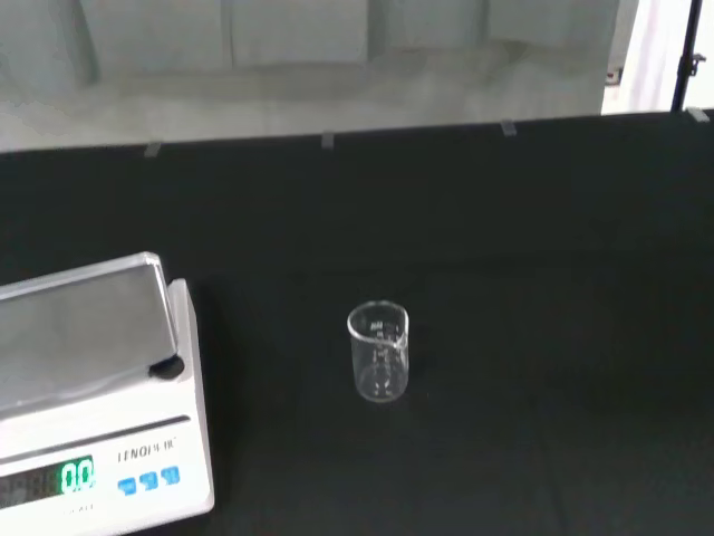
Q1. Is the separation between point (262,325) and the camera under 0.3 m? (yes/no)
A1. no

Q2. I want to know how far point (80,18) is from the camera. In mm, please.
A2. approx. 1145 mm

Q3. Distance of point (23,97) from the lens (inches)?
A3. approx. 48.0 in

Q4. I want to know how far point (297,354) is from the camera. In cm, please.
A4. approx. 66.6 cm

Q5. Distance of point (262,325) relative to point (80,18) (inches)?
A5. approx. 29.4 in

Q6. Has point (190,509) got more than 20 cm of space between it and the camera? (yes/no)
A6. yes

